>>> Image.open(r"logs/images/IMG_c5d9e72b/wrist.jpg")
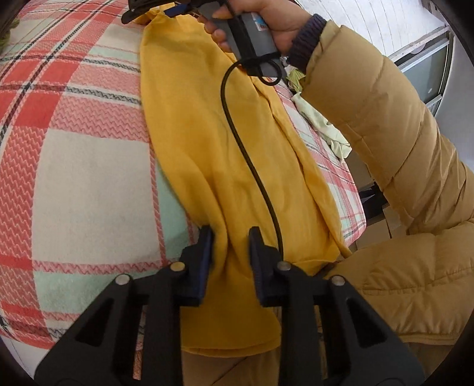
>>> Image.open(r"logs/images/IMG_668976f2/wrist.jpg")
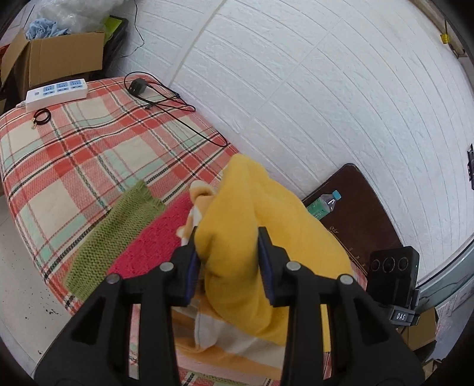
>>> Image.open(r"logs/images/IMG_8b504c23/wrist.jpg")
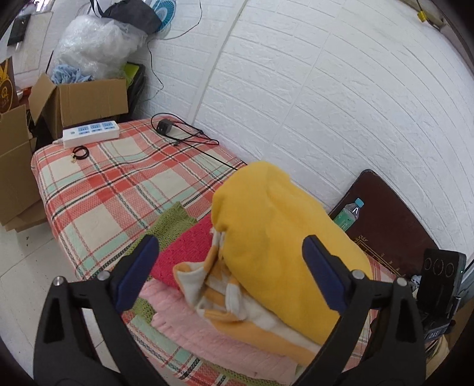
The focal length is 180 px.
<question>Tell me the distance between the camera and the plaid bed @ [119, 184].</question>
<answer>14.3 inches</answer>
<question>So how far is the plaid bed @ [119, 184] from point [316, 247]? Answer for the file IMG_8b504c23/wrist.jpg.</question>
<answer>16.1 inches</answer>
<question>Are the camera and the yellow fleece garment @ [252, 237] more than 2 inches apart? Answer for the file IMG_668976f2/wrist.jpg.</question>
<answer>yes</answer>
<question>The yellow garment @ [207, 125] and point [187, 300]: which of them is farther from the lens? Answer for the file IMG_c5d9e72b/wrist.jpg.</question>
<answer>the yellow garment @ [207, 125]</answer>
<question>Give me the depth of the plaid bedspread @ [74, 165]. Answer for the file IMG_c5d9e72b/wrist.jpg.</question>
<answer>2.9 inches</answer>
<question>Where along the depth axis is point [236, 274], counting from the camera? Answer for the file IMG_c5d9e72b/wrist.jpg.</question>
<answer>4.3 inches</answer>
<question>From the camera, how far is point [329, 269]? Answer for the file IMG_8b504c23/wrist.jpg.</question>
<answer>2.9 inches</answer>
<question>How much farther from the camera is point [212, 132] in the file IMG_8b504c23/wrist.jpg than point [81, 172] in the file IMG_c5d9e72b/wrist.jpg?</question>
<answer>25.1 inches</answer>
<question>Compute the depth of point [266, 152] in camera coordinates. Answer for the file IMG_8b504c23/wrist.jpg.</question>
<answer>25.3 inches</answer>
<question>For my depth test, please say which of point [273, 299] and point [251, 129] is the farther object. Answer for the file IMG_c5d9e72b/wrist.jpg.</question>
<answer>point [251, 129]</answer>
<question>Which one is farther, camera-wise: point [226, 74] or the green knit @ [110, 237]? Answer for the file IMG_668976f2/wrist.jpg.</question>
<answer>point [226, 74]</answer>
